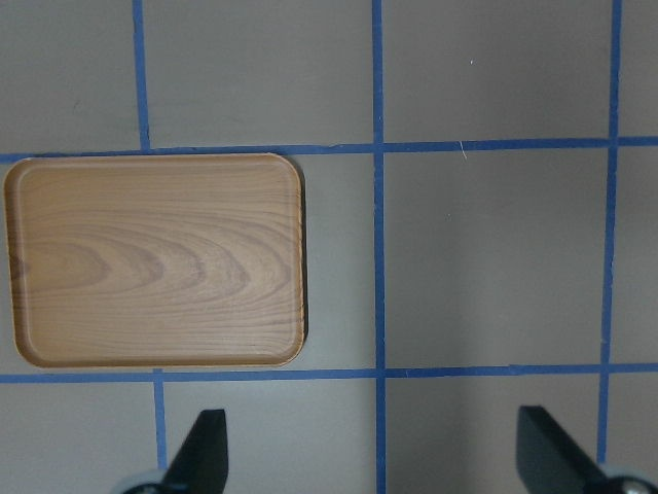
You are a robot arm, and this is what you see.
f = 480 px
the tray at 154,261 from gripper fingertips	40.4cm
